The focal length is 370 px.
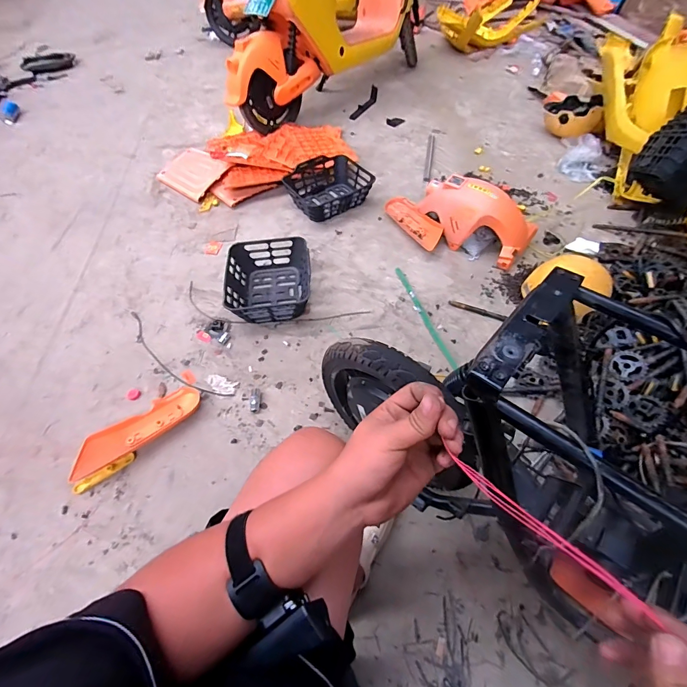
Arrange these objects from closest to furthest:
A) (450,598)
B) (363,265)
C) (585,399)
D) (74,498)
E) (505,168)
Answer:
(585,399) < (450,598) < (74,498) < (363,265) < (505,168)

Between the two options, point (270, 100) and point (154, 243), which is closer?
point (154, 243)

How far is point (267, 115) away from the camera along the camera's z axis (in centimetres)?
208.3

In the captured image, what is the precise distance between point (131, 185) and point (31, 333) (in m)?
1.02

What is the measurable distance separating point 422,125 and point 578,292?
2.13m

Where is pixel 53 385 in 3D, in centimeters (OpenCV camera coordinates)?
(-92.9, 13.5, 117.8)

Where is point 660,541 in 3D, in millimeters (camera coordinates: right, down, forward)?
(439, 274, 507)

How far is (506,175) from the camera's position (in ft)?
5.96

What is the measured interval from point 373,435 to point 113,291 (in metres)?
1.50

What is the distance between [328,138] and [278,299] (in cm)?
111.0

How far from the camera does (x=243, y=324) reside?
50.74 inches

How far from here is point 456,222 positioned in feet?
4.52

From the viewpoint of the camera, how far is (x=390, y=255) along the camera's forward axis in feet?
4.86

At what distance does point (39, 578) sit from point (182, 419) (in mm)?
455

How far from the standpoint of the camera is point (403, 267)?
1.43m

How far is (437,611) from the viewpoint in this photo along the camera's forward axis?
789 mm

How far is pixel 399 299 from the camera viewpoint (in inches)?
51.91

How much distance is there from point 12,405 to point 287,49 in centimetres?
201.6

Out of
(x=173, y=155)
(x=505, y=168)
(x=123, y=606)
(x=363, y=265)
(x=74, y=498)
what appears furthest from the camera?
(x=173, y=155)

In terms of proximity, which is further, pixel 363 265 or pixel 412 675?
pixel 363 265

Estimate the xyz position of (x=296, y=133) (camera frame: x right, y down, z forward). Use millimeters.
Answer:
(-249, -1108, 1936)

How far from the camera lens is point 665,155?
1350 millimetres
